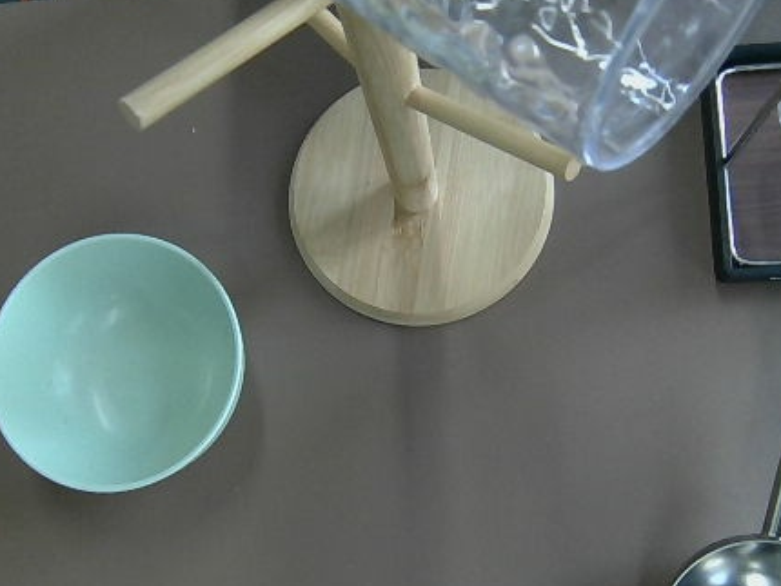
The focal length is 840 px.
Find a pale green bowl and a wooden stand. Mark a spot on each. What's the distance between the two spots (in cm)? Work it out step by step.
Pale green bowl: pixel (117, 347), depth ≈ 47.2 cm
Wooden stand: pixel (420, 216), depth ≈ 47.0 cm
Offset across the image ≈ 18.5 cm
Depth offset = 47.2 − 47.0 = 0.2 cm
Straight-line distance = √(offset across the image² + depth offset²) = √(18.5² + 0.2²) = 18.5 cm
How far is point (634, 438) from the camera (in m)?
0.453
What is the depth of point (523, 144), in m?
0.313
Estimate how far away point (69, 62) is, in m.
0.515
